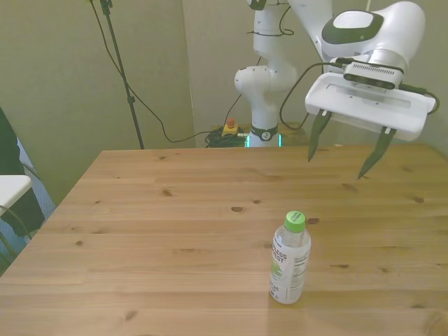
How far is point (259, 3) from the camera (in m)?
0.807
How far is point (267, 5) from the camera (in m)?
0.823
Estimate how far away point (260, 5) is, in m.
0.815
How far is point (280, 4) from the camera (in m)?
0.822
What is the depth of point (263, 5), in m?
0.822
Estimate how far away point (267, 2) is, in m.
0.809
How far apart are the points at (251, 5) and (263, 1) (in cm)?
4.1
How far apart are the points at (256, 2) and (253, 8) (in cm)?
2.8
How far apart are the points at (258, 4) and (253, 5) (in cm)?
1.6
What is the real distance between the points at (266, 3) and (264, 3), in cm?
0.8
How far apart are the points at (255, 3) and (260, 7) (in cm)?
2.1
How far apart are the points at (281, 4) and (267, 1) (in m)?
0.045
